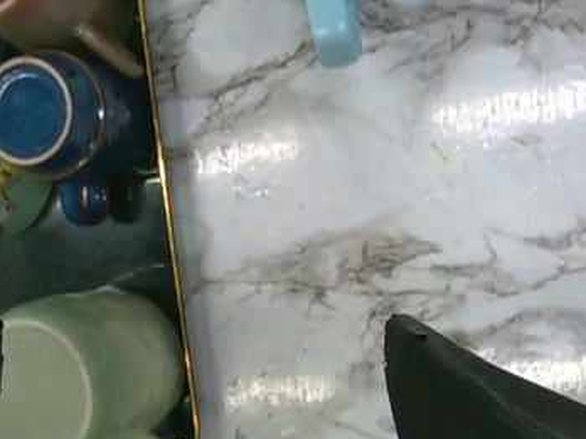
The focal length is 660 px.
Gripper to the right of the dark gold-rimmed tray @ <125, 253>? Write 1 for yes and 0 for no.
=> 1
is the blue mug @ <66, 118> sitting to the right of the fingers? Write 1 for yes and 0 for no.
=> 0
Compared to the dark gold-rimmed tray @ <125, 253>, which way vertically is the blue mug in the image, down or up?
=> up
